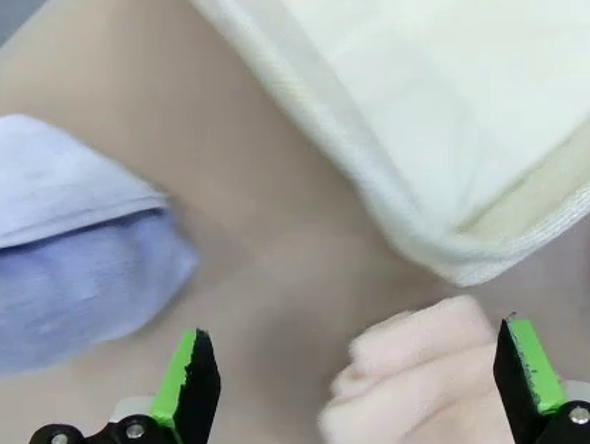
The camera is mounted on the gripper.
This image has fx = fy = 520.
**Question:** For point column 293, row 143 and the pink rolled terry towel at pixel column 434, row 406, whose distance to the camera is larger? Tell me briefly.
**Answer:** My answer is point column 293, row 143.

**Question:** what is distance of point column 219, row 40 to the camera
Tell me briefly.
**Answer:** I'd estimate 30.5cm.

**Question:** what depth is point column 464, row 7 at
Tell me briefly.
**Answer:** Its depth is about 26.1cm.

**Question:** Find the distance between the cream fabric bin at pixel column 360, row 180 and point column 219, row 40. Tell me briefly.
**Answer:** Estimated: 20.2cm.

**Question:** what depth is point column 555, row 98 at
Tell me briefly.
**Answer:** 24.5cm, roughly.

